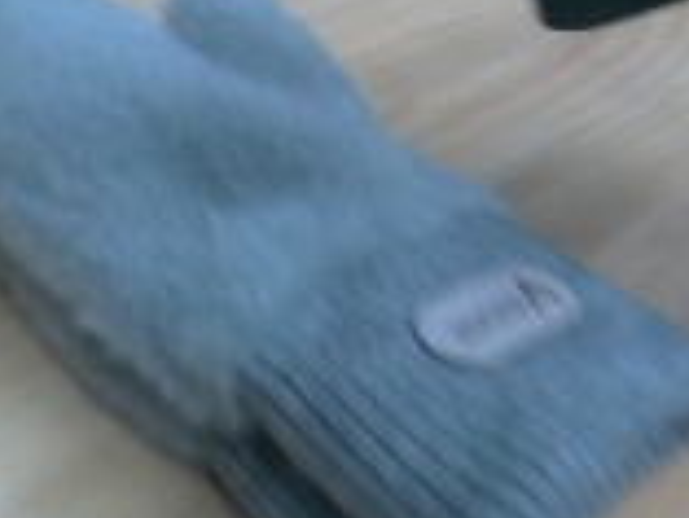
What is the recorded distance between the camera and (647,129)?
0.378 m

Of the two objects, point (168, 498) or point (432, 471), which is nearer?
point (432, 471)

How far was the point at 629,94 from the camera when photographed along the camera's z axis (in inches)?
15.53

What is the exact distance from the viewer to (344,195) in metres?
0.210

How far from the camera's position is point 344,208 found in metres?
0.208

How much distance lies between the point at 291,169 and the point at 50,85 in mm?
61

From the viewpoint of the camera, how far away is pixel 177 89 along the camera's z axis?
21.8 centimetres

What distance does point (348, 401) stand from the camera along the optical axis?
0.587 ft

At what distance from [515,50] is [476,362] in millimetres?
246

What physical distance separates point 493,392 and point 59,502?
9.5 centimetres

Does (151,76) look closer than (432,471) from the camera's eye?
No

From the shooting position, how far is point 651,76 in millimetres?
412

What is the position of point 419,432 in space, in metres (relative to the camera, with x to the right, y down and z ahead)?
(0.013, 0.031, 0.174)

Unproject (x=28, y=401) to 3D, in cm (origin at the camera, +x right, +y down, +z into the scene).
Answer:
(-7.4, 3.3, 21.7)

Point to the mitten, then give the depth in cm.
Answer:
(256,287), 19.6 cm

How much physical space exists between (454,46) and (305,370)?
0.789 ft

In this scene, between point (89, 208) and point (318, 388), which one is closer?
point (318, 388)

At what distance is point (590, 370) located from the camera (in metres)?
0.185
